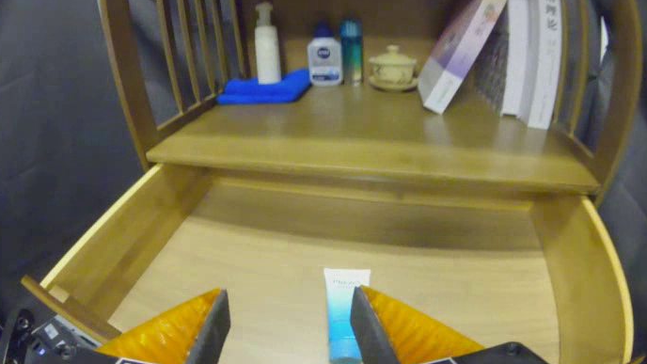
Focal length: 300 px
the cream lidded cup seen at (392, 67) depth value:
0.458 m
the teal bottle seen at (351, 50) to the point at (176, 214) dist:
0.431 m
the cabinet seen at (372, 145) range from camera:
0.317 m
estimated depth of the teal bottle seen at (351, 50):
0.502 m
